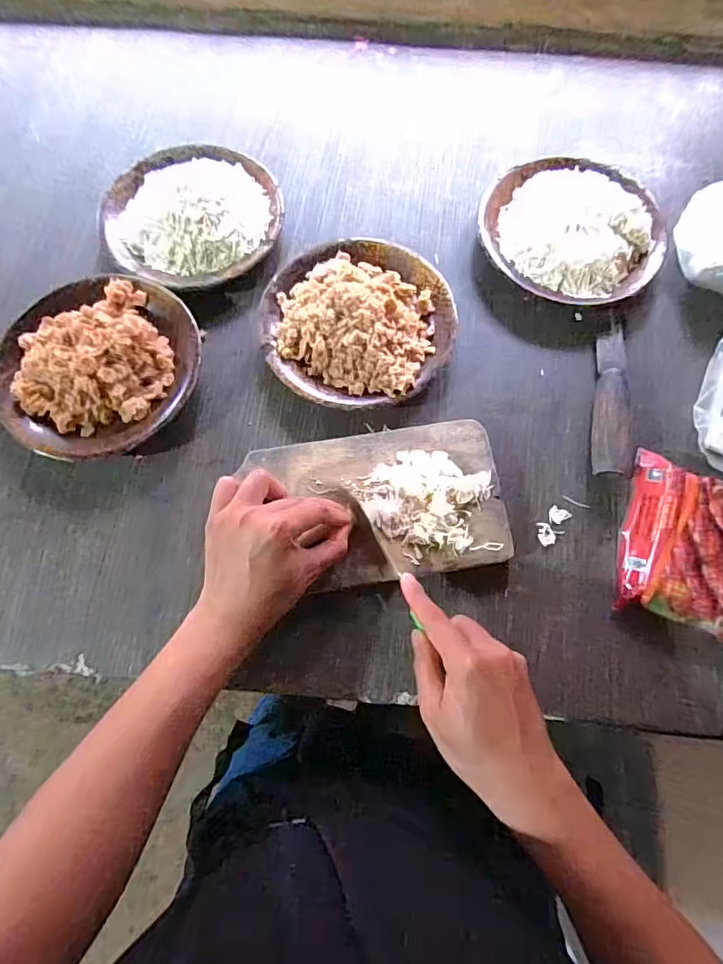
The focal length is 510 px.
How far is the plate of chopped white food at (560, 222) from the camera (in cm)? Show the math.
Edge pixels: (478, 232), (666, 232)
Real span ≈ 19.3 cm
Span in the image = 666 - 478 = 188 px
Distance from the camera = focal length · real span / span in the image = 510 · 19.3 / 188 = 52.4 cm
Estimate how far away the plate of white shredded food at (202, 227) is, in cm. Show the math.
Edge pixels: (99, 217), (283, 217)
Real span ≈ 19.0 cm
Span in the image = 283 - 99 = 184 px
Distance from the camera = focal length · real span / span in the image = 510 · 19.0 / 184 = 52.7 cm
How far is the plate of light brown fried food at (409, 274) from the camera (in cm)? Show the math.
Edge pixels: (260, 323), (458, 323)
Real span ≈ 18.9 cm
Span in the image = 458 - 260 = 198 px
Distance from the camera = focal length · real span / span in the image = 510 · 18.9 / 198 = 48.7 cm
